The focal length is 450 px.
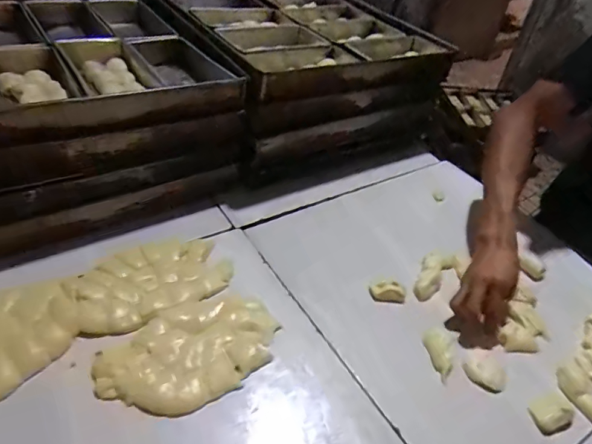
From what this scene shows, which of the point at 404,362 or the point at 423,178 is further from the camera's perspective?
the point at 423,178

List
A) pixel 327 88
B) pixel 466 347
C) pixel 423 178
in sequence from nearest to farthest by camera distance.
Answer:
1. pixel 466 347
2. pixel 327 88
3. pixel 423 178

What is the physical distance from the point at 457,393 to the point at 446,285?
0.161 meters

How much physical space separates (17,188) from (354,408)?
0.531 meters

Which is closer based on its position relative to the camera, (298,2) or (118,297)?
(118,297)

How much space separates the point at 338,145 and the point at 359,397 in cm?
50.8

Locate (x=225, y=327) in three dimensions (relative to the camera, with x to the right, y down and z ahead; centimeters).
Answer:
(-9.2, 13.9, 58.9)

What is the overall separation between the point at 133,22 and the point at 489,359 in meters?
0.908

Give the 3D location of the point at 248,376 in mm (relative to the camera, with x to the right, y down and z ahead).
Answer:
(-58, 188, 547)

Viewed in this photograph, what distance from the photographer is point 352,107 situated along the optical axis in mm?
851

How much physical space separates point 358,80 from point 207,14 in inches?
15.77

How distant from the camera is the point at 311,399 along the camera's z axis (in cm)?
53.4

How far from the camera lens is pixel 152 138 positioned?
0.679 m

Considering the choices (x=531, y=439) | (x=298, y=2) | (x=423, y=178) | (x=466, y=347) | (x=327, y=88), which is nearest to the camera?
(x=531, y=439)

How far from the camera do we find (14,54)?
2.132ft

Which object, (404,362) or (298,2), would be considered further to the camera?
(298,2)

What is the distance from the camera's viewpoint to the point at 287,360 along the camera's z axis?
56.7 cm

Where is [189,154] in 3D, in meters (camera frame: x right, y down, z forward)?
(-0.174, -0.110, 0.727)

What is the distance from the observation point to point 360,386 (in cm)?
53.9

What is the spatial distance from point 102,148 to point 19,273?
203mm

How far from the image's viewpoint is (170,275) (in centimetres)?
63.1

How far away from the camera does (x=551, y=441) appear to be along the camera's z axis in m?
0.530

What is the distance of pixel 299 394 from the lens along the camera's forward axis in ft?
1.760
